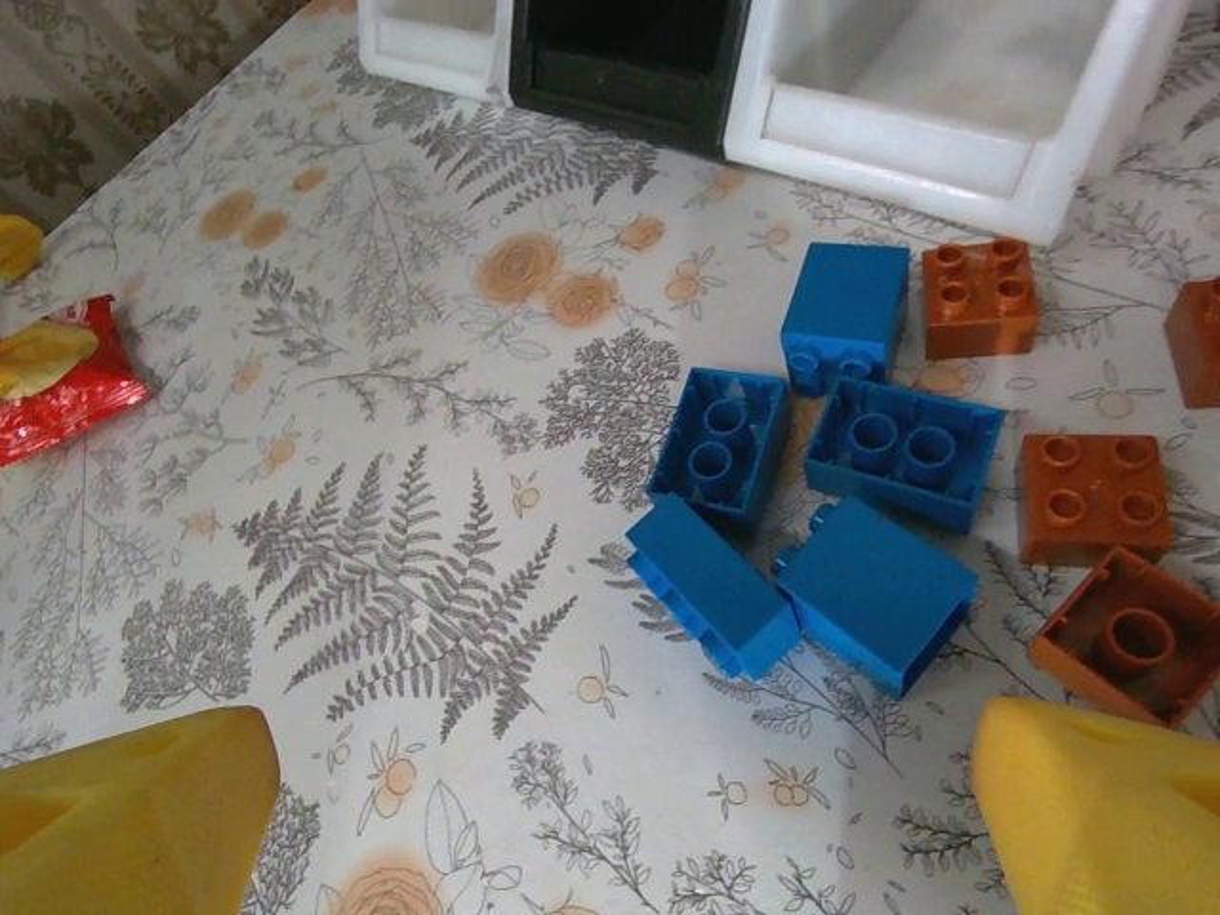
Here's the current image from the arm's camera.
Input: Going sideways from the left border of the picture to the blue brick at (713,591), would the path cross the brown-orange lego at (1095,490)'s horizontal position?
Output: no
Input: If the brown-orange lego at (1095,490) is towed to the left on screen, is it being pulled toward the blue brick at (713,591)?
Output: yes
